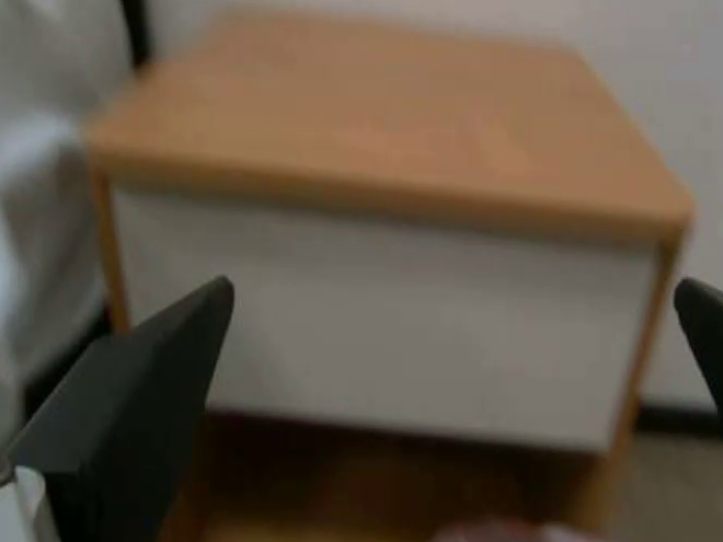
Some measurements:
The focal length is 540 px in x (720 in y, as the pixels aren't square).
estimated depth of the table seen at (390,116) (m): 0.381
